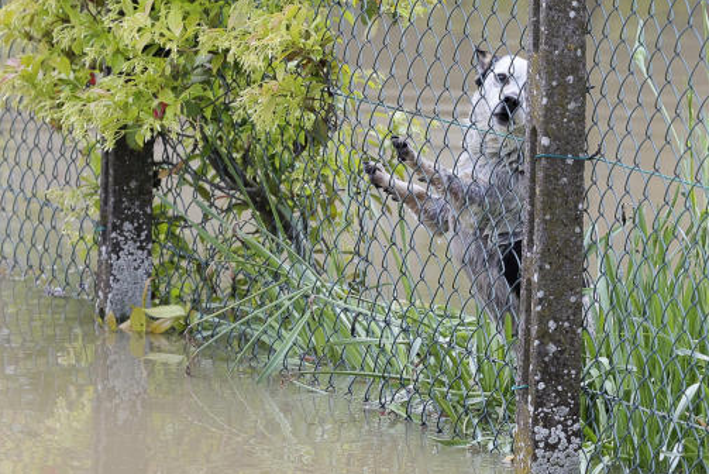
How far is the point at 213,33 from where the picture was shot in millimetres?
9185

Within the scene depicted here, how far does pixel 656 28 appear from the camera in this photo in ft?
66.9

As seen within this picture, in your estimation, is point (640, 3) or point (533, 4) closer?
point (533, 4)

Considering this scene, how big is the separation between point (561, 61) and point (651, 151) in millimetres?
7883

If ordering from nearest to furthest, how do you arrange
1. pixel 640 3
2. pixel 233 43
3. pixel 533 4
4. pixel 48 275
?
pixel 533 4, pixel 233 43, pixel 48 275, pixel 640 3

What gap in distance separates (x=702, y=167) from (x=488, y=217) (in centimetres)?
106

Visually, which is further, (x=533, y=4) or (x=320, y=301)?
(x=320, y=301)

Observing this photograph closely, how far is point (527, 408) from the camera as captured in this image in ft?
25.4

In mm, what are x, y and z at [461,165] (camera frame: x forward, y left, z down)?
(9648, -320, -213)

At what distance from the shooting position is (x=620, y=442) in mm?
7868

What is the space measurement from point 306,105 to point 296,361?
0.89m

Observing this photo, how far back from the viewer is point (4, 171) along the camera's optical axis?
1530 centimetres

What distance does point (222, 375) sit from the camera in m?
9.52

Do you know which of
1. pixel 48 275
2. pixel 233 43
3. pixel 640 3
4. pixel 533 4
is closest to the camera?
pixel 533 4

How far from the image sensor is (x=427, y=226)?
370 inches

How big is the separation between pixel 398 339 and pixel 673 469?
162 cm

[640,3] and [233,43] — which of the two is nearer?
[233,43]

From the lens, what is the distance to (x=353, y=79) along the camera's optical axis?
30.9ft

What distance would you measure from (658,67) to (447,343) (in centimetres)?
1106

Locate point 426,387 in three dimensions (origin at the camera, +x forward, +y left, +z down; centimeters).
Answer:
(881, -20, 41)

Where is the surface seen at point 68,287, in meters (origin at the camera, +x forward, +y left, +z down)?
(11.13, 0.99, 0.17)

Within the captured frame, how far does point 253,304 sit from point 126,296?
58 cm

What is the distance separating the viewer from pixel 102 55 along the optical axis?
9539 millimetres
